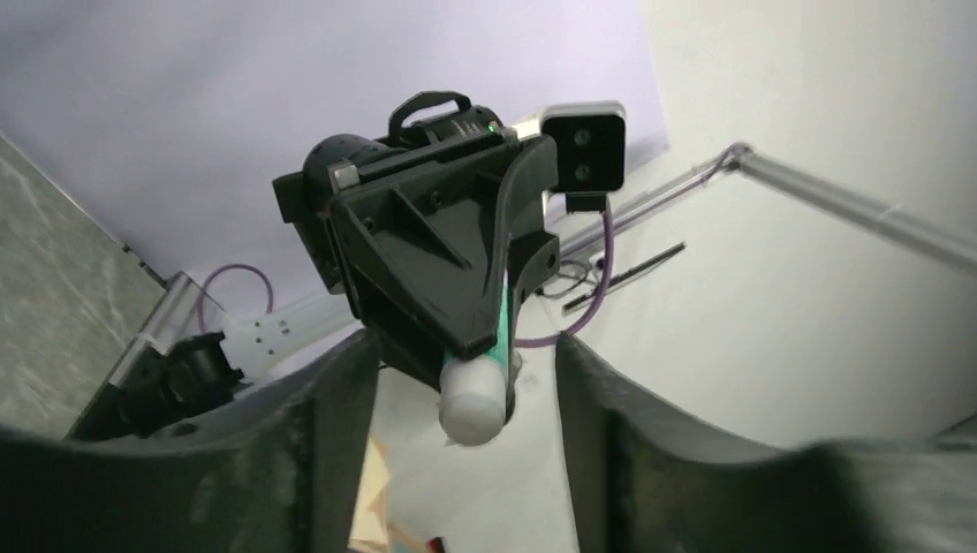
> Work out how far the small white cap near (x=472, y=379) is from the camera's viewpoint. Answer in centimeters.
12.7 centimeters
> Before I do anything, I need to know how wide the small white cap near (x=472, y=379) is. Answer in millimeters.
16 millimeters
